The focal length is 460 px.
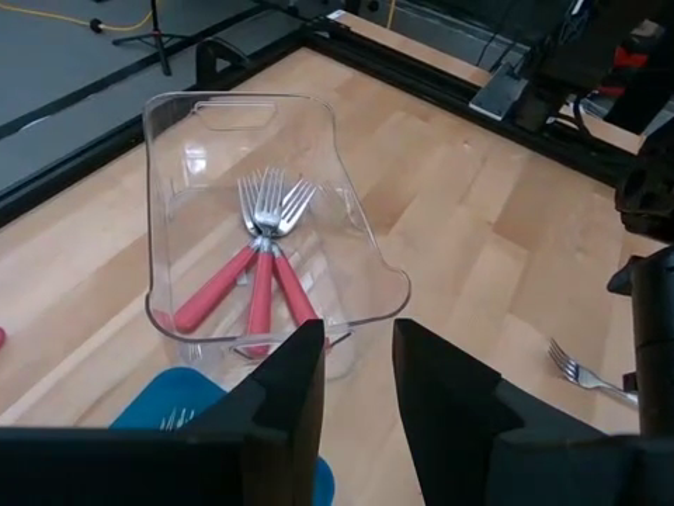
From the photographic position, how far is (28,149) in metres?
1.64

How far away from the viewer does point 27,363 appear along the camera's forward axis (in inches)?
12.71

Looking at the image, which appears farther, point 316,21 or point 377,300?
point 316,21

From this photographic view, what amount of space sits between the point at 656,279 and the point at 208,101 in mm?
360

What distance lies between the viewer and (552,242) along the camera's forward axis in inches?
20.92

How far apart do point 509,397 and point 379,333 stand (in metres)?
0.34

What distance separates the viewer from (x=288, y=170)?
51.2cm

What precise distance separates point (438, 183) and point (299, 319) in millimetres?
275

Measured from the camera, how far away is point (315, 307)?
0.41 metres

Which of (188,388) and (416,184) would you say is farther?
(416,184)

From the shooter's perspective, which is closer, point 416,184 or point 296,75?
point 416,184

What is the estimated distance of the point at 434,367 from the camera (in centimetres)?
7.9

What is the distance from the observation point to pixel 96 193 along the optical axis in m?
0.44

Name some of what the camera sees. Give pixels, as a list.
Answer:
- clear container (164, 211)

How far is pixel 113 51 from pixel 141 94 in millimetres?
421

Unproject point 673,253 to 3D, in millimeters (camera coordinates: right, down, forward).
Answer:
(181, 0, 251)

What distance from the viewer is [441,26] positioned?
3.07 meters

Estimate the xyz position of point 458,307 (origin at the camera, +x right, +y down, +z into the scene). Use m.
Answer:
(0.116, 0.052, 0.441)
